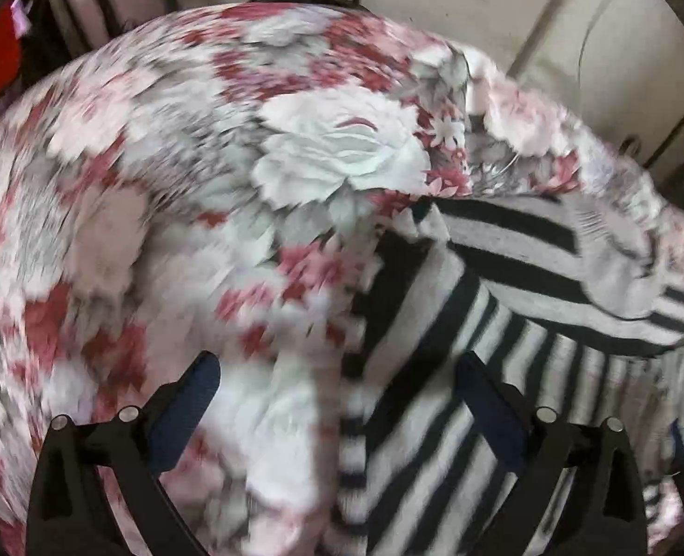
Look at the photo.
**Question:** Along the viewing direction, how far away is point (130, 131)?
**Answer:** ~13.1 cm

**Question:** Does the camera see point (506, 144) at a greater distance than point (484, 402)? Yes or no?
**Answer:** yes

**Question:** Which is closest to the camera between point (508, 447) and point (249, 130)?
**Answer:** point (508, 447)

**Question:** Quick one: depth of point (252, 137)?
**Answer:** ~14.0 cm

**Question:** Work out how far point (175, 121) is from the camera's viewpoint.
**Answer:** ~13.7 cm

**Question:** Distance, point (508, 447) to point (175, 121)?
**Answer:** ~22.3 cm

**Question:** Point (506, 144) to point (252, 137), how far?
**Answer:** ~15.8 cm

